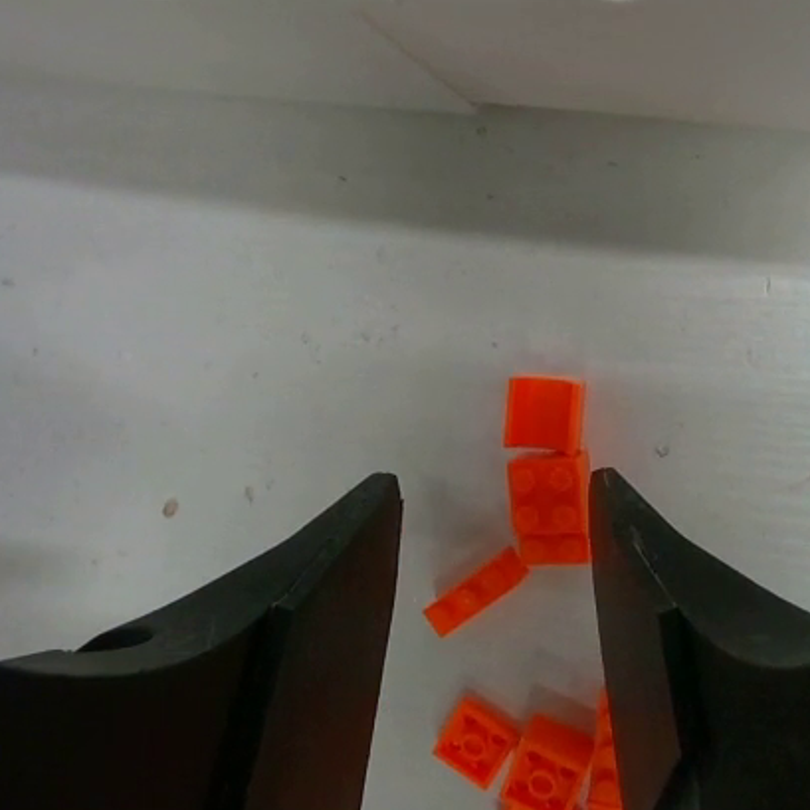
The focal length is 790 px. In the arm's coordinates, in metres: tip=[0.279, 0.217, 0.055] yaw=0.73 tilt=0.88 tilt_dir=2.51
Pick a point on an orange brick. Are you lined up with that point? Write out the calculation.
Orange brick: at (549, 502)
Where the gripper would land if lowered vertically: (522, 472)
Error right in the image ≈ 0.005 m
Error up in the image ≈ -0.006 m
Image right, in the arm's axes = (cos(yaw), sin(yaw)) = (cos(0.73), sin(0.73)) = (0.745, 0.667)
Image up, in the arm's axes = (-sin(yaw), cos(yaw)) = (-0.667, 0.745)
Move = error right * image right + error up * image up = 0.005 * (0.745, 0.667) + (-0.006) * (-0.667, 0.745) = (0.008, -0.001) m
Goal = tip + move = (0.279, 0.217) + (0.008, -0.001) = (0.287, 0.216) m
Distance to move = sqrt(0.008^2 + (-0.001)^2) = 0.008 m
Lined up (within 0.02 m)? 0.008 < 0.02, so yes
